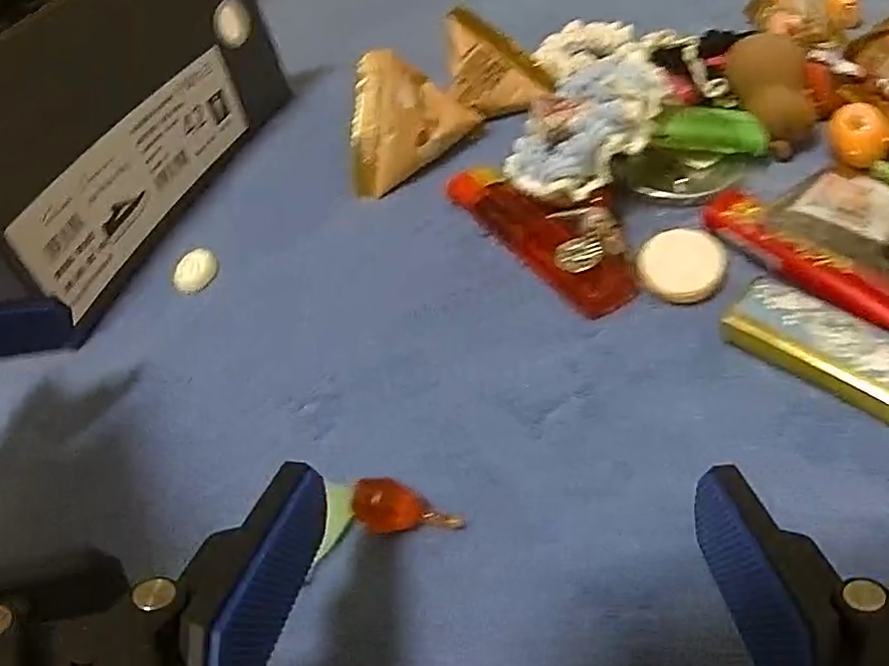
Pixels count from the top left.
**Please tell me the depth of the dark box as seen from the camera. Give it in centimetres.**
18.4

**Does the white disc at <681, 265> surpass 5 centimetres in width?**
Nope.

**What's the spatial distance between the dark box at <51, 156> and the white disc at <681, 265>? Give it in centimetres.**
23.2

